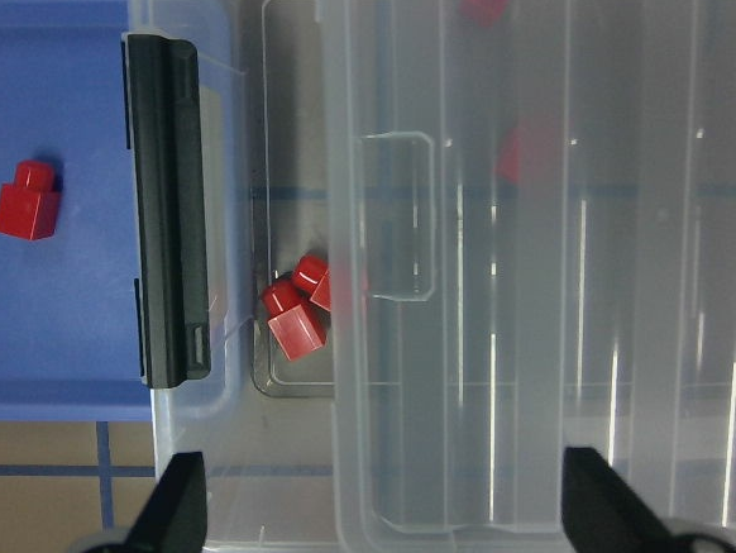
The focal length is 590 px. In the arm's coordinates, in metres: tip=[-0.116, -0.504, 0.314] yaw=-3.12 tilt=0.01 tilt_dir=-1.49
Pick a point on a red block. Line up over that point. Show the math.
Red block: at (28, 200)
Going straight down, the gripper lands at: (353, 284)
Offset right in the image: about -0.246 m
Offset up in the image: about 0.073 m
Image right, in the arm's axes = (cos(yaw), sin(yaw)) = (cos(-3.12), sin(-3.12)) = (-1.000, -0.022)
Image up, in the arm's axes = (-sin(yaw), cos(yaw)) = (0.022, -1.000)
Move = offset right * image right + offset up * image up = -0.246 * (-1.000, -0.022) + 0.073 * (0.022, -1.000) = (0.248, -0.068) m
Target = tip + move = (-0.116, -0.504) + (0.248, -0.068) = (0.132, -0.572) m
Length of the move = sqrt(0.248^2 + (-0.068)^2) = 0.257 m
Lined up before the move (within 0.02 m)? 0.257 >= 0.02, so no
